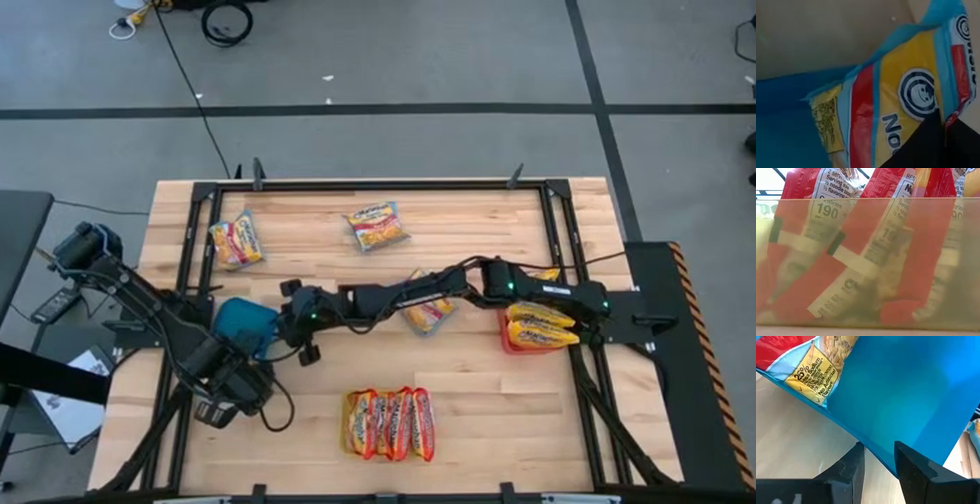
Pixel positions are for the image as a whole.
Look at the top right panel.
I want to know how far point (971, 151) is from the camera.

approximately 6.7 cm

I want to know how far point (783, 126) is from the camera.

approximately 21.7 cm

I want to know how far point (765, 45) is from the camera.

approximately 19.5 cm

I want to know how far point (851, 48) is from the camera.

approximately 19.0 cm

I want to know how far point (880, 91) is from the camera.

approximately 10.9 cm

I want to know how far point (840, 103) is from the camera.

approximately 12.4 cm

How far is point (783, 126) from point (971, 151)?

approximately 17.8 cm

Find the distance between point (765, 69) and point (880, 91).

approximately 12.2 cm

